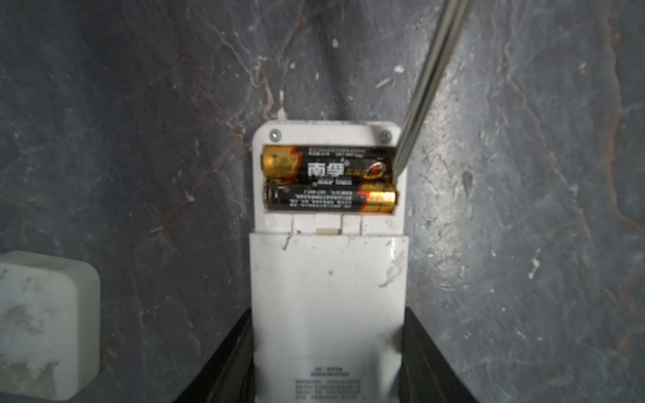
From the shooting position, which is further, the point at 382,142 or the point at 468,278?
the point at 468,278

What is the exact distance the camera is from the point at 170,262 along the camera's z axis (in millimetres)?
96

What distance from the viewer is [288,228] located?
7.7cm

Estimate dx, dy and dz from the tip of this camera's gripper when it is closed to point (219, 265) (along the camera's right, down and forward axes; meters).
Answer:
(-0.045, -0.023, 0.001)

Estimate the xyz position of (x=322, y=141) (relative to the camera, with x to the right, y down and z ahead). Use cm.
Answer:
(-0.1, -1.6, 7.5)

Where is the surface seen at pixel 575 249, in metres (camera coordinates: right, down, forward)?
(0.103, 0.021, 0.093)

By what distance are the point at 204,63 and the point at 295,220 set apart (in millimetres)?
66

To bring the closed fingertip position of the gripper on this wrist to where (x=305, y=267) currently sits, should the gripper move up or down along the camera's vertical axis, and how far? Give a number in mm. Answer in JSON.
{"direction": "up", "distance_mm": 28}

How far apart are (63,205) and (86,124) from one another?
33 mm

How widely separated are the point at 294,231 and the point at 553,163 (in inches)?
4.06

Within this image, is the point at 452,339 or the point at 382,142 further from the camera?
the point at 452,339

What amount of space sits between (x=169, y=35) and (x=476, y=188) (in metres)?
0.130

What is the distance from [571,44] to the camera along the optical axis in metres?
0.083

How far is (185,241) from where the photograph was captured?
94 mm

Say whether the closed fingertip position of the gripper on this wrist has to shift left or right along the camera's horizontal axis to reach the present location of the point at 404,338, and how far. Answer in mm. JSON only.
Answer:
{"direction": "right", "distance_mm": 28}

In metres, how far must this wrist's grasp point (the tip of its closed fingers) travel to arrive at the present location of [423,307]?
0.043

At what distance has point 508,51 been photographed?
0.273 feet

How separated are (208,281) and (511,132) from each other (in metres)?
0.135

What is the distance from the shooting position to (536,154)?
0.088 meters

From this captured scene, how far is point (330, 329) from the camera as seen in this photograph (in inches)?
3.10

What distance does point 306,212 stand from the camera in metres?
0.076

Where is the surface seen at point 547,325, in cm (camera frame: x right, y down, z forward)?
(9.6, 5.3, 9.7)

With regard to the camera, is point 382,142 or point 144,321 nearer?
point 382,142

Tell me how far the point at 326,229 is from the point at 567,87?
10.3cm

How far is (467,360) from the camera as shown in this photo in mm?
100
